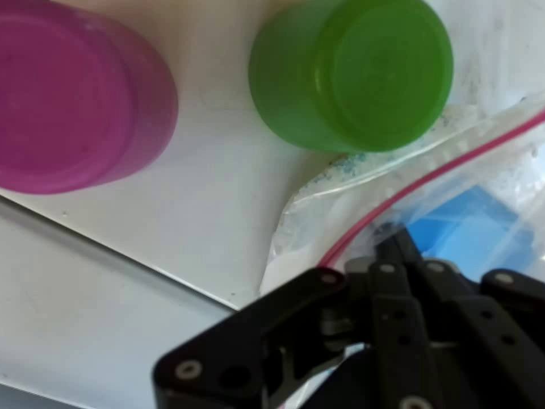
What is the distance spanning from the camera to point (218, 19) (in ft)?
0.680

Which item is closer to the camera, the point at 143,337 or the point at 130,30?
the point at 130,30

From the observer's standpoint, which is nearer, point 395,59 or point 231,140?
point 395,59

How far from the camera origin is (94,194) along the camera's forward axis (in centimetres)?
21.8

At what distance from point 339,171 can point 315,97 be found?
0.078 metres

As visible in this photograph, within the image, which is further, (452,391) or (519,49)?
(519,49)

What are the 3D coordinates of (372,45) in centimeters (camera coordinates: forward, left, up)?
(13.9, -3.4, 5.4)

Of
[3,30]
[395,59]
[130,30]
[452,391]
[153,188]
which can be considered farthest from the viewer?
[153,188]

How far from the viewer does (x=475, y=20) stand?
234mm

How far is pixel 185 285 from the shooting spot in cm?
24.3

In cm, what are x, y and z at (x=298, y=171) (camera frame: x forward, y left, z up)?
(23.7, -1.5, 1.9)

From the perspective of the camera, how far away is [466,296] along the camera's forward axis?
0.332 ft

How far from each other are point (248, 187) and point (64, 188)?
0.110m

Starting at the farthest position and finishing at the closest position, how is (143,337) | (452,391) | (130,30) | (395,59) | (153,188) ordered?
(143,337)
(153,188)
(130,30)
(395,59)
(452,391)

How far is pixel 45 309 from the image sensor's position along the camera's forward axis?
0.742ft

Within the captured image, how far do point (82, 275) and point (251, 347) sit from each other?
6.45 inches

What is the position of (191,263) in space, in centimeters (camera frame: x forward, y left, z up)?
(23.9, 4.5, -3.3)

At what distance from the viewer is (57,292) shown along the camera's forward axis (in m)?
0.226

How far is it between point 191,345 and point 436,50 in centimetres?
12.5

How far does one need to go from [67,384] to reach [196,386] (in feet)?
0.633

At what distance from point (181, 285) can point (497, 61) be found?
23.2 centimetres

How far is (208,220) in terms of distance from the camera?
0.234 m

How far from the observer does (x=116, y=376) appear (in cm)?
24.4
